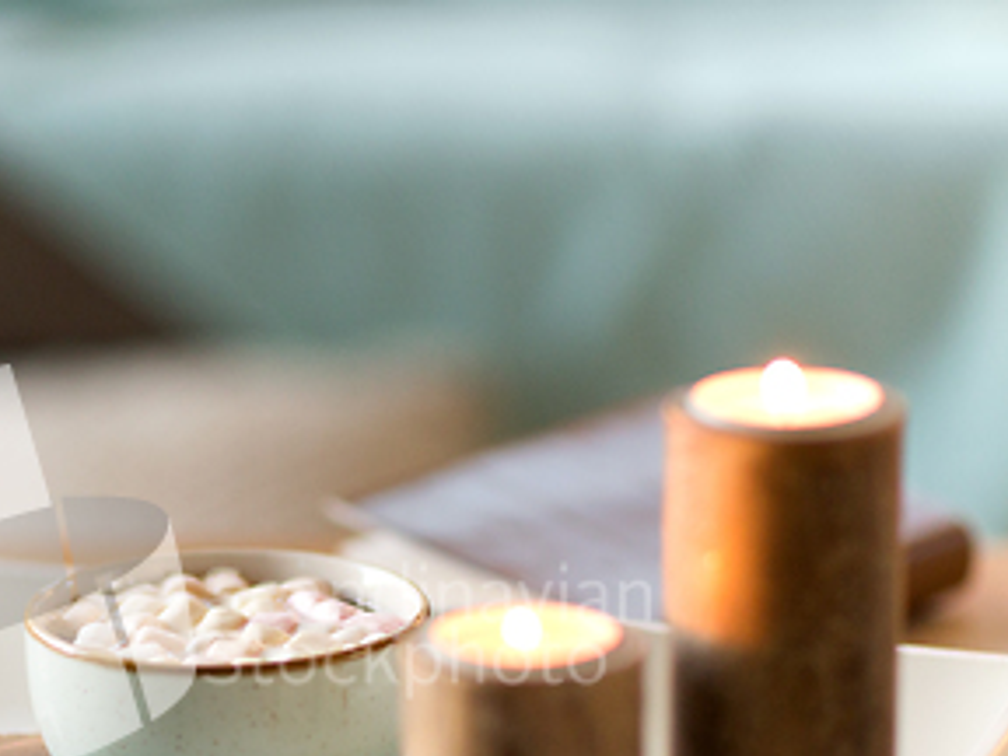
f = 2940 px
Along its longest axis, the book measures 25.9 cm.
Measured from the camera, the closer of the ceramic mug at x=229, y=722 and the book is the ceramic mug.
